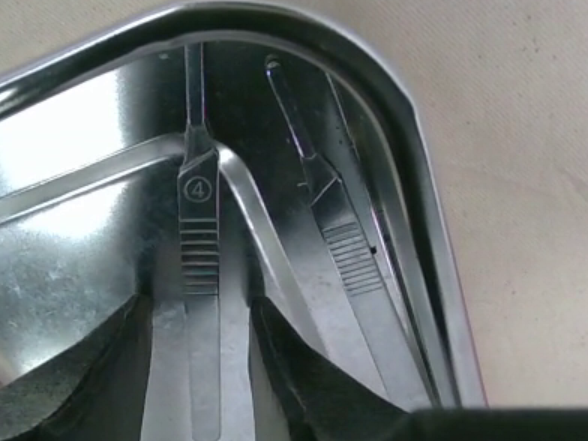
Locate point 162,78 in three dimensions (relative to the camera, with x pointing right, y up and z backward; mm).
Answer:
(-27, 29, -118)

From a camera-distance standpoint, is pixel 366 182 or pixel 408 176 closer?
pixel 408 176

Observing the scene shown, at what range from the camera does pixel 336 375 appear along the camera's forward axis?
0.308 ft

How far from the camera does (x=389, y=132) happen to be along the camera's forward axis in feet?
0.275

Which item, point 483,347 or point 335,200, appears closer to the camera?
point 335,200

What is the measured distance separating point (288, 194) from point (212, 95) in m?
0.029

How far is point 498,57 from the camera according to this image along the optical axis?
0.123 metres

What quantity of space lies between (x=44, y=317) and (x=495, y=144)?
0.388 ft

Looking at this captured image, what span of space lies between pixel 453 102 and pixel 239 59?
46 mm

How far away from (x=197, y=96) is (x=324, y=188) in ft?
0.118

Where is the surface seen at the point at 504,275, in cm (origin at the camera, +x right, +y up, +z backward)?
(5.3, -1.4, -15.3)

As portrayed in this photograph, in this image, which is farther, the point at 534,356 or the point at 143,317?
the point at 534,356

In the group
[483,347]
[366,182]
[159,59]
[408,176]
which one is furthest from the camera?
[483,347]

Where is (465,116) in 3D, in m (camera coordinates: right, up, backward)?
(0.036, 0.022, -0.129)

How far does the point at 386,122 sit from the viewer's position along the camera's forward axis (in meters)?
0.082

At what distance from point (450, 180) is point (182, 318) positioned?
7.5 centimetres

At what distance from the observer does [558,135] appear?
0.134 metres

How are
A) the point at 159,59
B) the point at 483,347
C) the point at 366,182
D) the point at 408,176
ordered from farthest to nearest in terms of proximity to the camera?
the point at 483,347, the point at 366,182, the point at 159,59, the point at 408,176

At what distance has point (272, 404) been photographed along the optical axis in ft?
0.290

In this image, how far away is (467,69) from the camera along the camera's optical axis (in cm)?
12.3

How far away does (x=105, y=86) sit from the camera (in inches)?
4.62

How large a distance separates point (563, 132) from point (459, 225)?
0.029m

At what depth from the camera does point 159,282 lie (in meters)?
0.145
